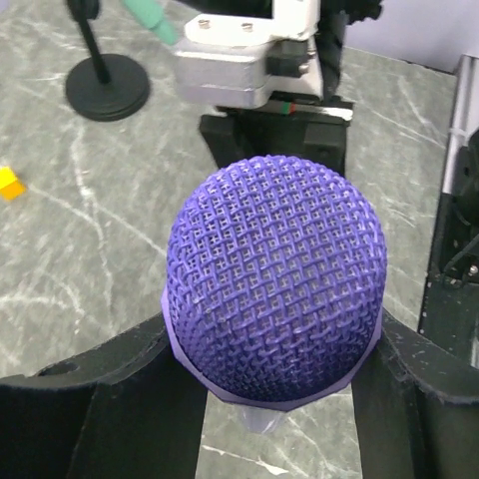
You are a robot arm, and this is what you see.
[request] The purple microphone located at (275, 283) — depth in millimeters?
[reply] 82 millimeters
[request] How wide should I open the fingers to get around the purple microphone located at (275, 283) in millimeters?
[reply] 44 millimeters
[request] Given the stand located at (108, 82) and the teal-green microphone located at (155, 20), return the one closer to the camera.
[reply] the teal-green microphone
